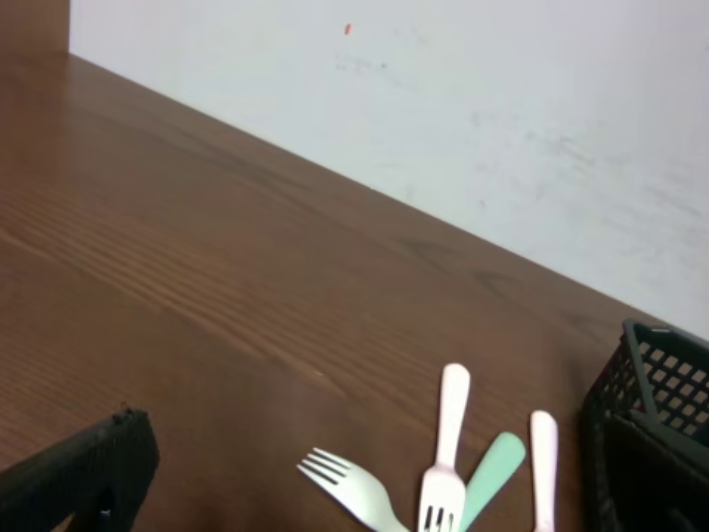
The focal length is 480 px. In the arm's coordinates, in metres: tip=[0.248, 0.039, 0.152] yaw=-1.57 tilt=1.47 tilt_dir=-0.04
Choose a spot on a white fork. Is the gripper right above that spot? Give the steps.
White fork: at (368, 492)
Going straight down, the gripper lands: below the picture
Gap right in the picture ~ 0.063 m
Gap up in the picture ~ 0.103 m
Picture right, in the arm's axes = (cos(yaw), sin(yaw)) = (cos(-1.57), sin(-1.57)) = (0.001, -1.000)
Picture up, in the arm's axes = (-sin(yaw), cos(yaw)) = (1.000, 0.001)
Move = gap right * picture right + gap up * picture up = 0.063 * (0.001, -1.000) + 0.103 * (1.000, 0.001) = (0.103, -0.063) m
Goal = tip + move = (0.248, 0.039) + (0.103, -0.063) = (0.351, -0.024) m
Distance to move = sqrt(0.103**2 + (-0.063)**2) = 0.121 m
Lined up (within 0.02 m)? 0.121 >= 0.02, so no
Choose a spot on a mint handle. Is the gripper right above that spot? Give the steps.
Mint handle: at (497, 476)
Going straight down, the gripper lands: below the picture
Gap right in the picture ~ 0.155 m
Gap up in the picture ~ 0.135 m
Picture right, in the arm's axes = (cos(yaw), sin(yaw)) = (cos(-1.57), sin(-1.57)) = (0.001, -1.000)
Picture up, in the arm's axes = (-sin(yaw), cos(yaw)) = (1.000, 0.001)
Move = gap right * picture right + gap up * picture up = 0.155 * (0.001, -1.000) + 0.135 * (1.000, 0.001) = (0.135, -0.155) m
Goal = tip + move = (0.248, 0.039) + (0.135, -0.155) = (0.383, -0.116) m
Distance to move = sqrt(0.135**2 + (-0.155)**2) = 0.206 m
Lined up (within 0.02 m)? 0.206 >= 0.02, so no
